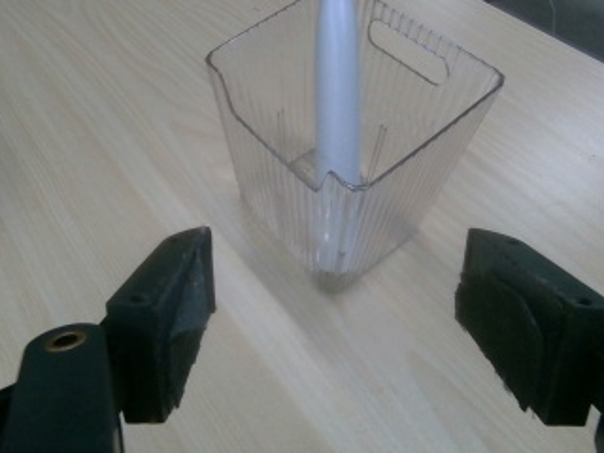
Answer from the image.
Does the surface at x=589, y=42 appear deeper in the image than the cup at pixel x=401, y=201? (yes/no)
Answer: yes
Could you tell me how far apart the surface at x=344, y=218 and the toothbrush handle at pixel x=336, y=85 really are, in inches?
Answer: 3
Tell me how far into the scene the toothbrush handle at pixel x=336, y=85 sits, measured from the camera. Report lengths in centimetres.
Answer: 20
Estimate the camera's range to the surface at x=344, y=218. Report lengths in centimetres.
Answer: 17
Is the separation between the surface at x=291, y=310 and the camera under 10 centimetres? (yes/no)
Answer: no
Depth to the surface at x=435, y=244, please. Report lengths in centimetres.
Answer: 27
